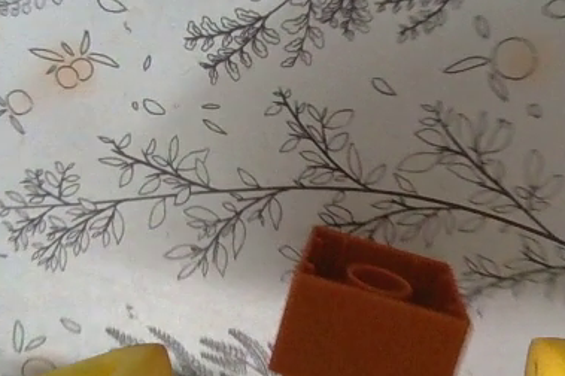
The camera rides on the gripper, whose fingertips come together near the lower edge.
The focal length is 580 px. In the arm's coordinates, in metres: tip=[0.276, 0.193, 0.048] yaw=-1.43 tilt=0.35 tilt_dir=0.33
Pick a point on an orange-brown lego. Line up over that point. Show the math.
Orange-brown lego: at (376, 324)
Spot straight below the gripper: (352, 353)
Offset right in the picture ≈ 0.004 m
Offset up in the picture ≈ 0.006 m
Picture right, in the arm's axes = (cos(yaw), sin(yaw)) = (cos(-1.43), sin(-1.43)) = (0.140, -0.990)
Picture up, in the arm's axes = (-sin(yaw), cos(yaw)) = (0.990, 0.140)
Move = offset right × picture right + offset up × picture up = 0.004 × (0.140, -0.990) + 0.006 × (0.990, 0.140) = (0.006, -0.003) m
Target = tip + move = (0.276, 0.193) + (0.006, -0.003) = (0.282, 0.190) m
Length of the move = √(0.006² + (-0.003)²) = 0.007 m
Lined up before moving (within 0.02 m)? 0.007 < 0.02, so yes
